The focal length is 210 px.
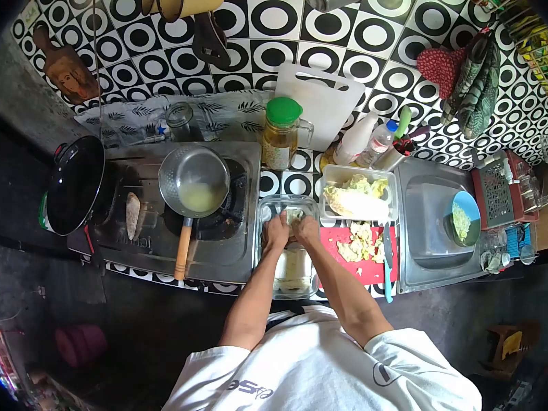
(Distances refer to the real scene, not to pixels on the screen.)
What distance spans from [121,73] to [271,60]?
408mm

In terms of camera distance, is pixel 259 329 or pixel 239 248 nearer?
pixel 259 329

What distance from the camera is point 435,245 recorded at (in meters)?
0.585

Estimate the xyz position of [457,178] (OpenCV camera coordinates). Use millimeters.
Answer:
(846, -128, 695)

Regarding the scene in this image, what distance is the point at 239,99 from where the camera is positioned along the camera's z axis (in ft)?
1.662

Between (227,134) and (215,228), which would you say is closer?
(215,228)

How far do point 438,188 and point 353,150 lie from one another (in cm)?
40.6

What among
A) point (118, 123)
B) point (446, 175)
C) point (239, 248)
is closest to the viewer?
point (239, 248)

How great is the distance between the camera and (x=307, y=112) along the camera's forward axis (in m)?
0.506

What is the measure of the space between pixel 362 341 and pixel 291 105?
19.43 inches

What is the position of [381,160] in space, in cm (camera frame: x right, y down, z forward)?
(35.4, -14.8, 62.1)

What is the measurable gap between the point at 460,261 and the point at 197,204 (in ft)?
3.519

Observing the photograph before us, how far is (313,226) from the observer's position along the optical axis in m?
0.544

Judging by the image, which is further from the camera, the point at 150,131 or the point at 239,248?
the point at 150,131

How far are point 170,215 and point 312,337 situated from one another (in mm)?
438

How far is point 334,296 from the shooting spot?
14.73 inches

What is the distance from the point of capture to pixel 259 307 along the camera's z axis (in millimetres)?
372

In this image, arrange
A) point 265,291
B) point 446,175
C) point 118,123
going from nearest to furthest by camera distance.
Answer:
point 265,291
point 118,123
point 446,175

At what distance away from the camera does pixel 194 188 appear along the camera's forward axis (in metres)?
0.502

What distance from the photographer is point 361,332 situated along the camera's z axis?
0.918 feet

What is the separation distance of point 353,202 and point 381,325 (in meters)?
0.337

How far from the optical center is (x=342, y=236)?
62.1 cm

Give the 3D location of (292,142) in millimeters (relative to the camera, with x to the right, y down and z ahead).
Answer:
(49, -171, 551)
